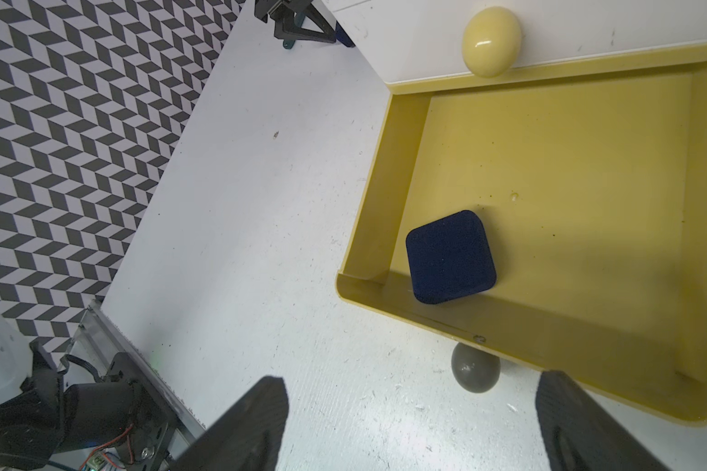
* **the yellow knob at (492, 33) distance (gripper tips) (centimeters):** 14.2
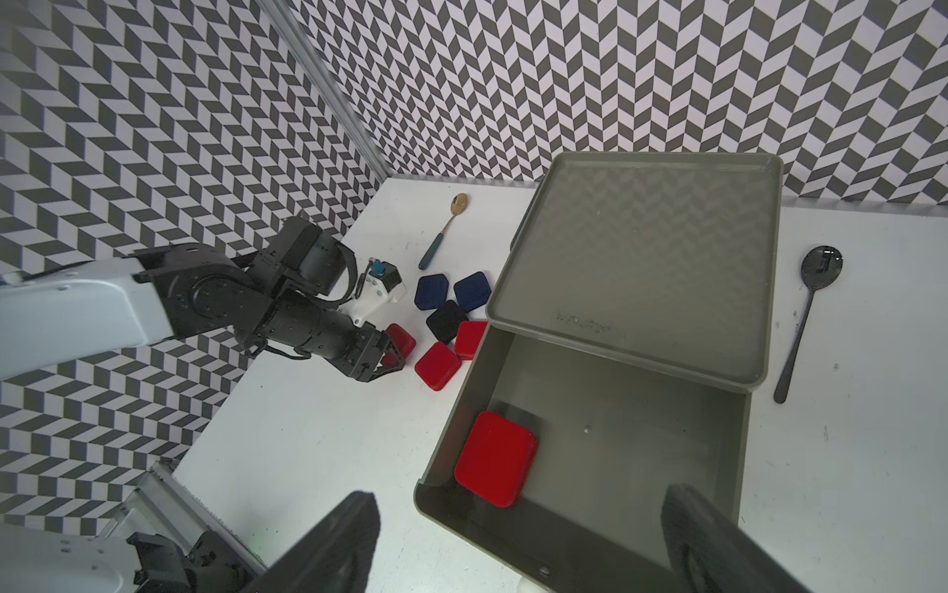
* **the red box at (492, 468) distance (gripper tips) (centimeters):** 17.7
